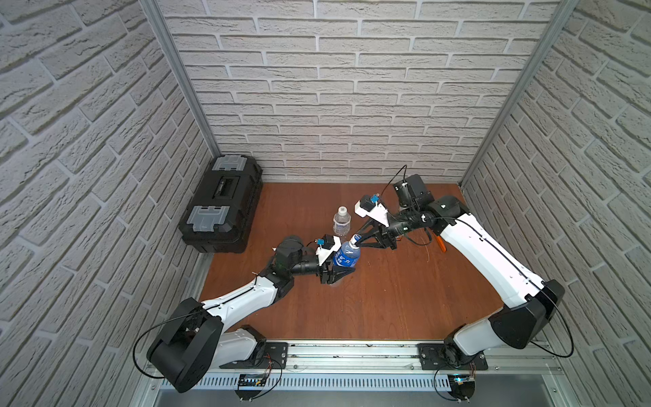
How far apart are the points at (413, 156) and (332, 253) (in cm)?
72.0
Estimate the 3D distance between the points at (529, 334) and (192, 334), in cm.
61.5
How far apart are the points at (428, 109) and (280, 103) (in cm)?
58.5
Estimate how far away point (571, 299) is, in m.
0.698
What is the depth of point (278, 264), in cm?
65.5
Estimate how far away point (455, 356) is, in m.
0.656
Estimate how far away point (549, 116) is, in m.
0.770
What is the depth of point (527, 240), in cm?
85.9
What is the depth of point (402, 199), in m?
0.598
